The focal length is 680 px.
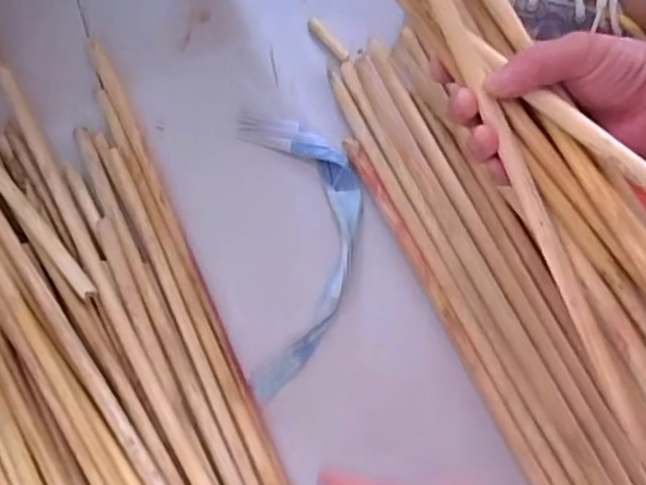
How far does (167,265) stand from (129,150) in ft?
0.310

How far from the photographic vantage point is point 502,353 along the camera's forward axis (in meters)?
0.494

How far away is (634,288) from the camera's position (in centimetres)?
35.9

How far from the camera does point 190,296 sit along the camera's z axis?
0.483 meters

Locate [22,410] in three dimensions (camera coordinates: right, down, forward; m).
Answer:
(-0.187, 0.105, 0.418)

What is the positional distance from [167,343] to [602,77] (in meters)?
0.316

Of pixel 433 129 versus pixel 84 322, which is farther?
pixel 433 129

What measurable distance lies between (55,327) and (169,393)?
0.086 m

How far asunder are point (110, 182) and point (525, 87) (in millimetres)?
302

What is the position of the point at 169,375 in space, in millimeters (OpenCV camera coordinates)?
(-103, 90, 452)

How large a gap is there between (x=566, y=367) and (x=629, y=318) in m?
0.143

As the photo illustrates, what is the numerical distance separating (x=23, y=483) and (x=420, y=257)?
304mm

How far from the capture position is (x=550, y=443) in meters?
0.480

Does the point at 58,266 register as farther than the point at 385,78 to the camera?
No

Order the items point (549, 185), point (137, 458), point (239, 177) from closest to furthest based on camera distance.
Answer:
point (549, 185)
point (137, 458)
point (239, 177)

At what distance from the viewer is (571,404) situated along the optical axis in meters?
0.488

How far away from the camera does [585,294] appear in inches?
14.54

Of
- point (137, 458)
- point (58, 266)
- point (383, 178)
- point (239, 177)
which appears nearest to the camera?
point (137, 458)

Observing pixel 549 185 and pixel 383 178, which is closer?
pixel 549 185

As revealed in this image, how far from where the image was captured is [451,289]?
1.649 ft

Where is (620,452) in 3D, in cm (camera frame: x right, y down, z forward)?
(20.9, 14.8, 48.0)

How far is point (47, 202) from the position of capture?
0.487 m

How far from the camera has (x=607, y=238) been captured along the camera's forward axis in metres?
0.359
